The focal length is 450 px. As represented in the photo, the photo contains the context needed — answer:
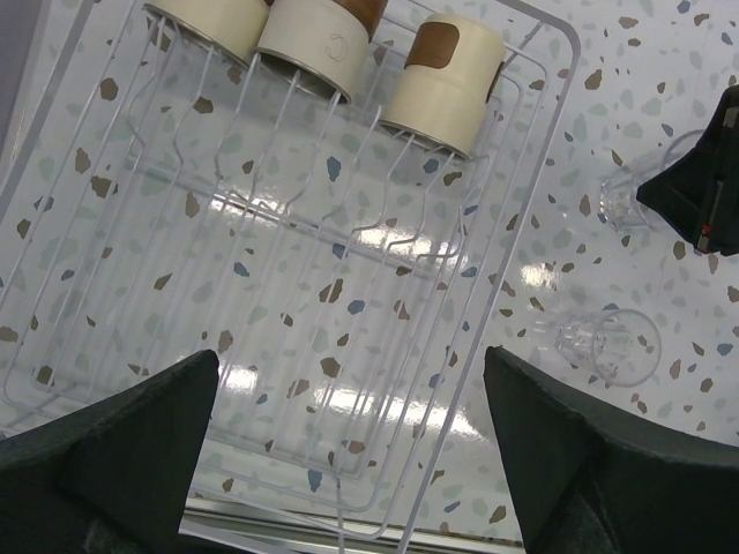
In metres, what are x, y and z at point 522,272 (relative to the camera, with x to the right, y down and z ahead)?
(0.137, -0.007, 0.424)

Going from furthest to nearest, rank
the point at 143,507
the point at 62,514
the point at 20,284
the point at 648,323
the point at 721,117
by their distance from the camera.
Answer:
the point at 648,323 > the point at 20,284 > the point at 721,117 > the point at 143,507 > the point at 62,514

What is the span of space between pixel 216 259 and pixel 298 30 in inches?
7.58

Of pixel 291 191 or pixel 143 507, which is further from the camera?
pixel 291 191

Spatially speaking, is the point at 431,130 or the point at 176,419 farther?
the point at 431,130

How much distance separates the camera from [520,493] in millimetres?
113

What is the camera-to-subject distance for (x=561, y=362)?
16.85 inches

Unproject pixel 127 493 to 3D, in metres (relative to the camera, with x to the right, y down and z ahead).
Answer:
(-0.053, 0.045, 0.094)

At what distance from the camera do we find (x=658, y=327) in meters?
0.45

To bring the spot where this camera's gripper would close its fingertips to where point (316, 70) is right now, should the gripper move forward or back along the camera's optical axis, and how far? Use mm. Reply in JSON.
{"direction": "forward", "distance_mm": 143}

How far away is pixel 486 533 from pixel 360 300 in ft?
0.81

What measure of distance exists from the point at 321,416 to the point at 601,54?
0.44 m

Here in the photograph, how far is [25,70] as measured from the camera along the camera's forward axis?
36.2 cm

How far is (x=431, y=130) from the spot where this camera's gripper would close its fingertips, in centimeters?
21.1

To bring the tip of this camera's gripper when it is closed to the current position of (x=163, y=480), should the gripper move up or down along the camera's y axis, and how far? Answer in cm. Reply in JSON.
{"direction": "down", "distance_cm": 2.5}

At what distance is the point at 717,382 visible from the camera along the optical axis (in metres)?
0.45

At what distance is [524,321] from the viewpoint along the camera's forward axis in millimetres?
423

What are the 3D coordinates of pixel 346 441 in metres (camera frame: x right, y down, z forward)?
(-0.027, 0.143, 0.398)

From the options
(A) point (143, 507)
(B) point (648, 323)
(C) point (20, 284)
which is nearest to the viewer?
(A) point (143, 507)

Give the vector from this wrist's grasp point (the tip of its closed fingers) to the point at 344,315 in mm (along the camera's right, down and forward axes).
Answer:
(-20, 6, 251)

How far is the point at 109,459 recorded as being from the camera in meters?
0.09

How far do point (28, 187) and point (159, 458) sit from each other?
36.3cm

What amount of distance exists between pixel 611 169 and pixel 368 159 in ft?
0.79

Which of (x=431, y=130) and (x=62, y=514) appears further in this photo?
(x=431, y=130)

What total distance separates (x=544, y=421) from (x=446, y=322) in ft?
1.04

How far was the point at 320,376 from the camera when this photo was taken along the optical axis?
395mm

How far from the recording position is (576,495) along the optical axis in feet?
0.27
